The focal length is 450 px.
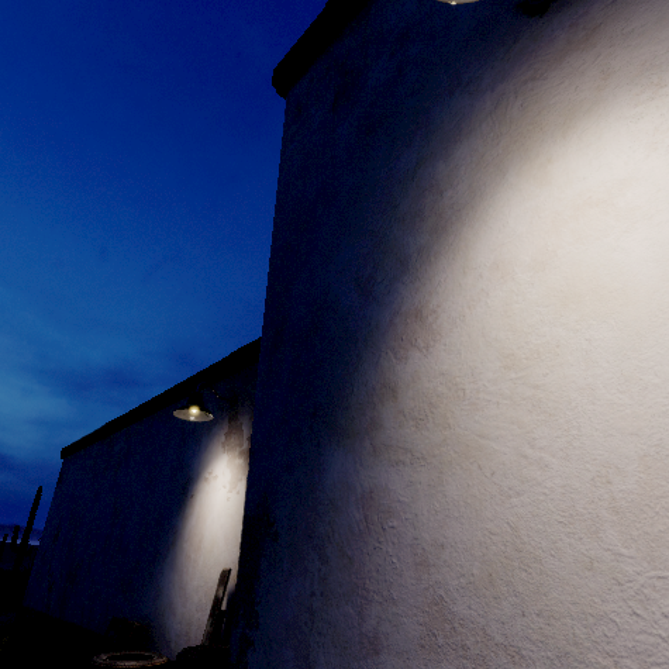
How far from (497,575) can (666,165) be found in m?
1.08

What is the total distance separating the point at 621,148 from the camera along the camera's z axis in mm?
1242

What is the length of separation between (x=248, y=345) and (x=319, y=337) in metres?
3.79

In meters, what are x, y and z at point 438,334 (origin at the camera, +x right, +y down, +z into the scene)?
(0.33, 0.00, 1.48)

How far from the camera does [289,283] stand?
90.7 inches

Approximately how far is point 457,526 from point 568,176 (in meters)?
1.03

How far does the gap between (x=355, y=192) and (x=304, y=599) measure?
1.70 meters

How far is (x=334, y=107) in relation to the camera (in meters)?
2.60

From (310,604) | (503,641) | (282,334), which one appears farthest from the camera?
(282,334)

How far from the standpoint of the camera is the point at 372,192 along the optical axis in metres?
2.03

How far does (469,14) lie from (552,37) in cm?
55

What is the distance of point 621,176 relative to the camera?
1215 millimetres

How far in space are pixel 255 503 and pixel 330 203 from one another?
146 cm

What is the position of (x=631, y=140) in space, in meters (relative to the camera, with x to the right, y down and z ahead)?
(0.78, -0.51, 1.23)

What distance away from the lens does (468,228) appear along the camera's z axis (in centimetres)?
154

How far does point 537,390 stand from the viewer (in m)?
1.18

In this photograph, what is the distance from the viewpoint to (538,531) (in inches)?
41.6

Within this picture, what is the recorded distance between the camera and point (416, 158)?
6.18ft

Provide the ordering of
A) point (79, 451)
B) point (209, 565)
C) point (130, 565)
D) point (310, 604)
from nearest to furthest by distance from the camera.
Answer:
point (310, 604), point (209, 565), point (130, 565), point (79, 451)

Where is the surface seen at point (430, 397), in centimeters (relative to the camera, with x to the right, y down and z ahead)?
(30, 20, 142)

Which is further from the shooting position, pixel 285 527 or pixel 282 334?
pixel 282 334

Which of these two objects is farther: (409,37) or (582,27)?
(409,37)
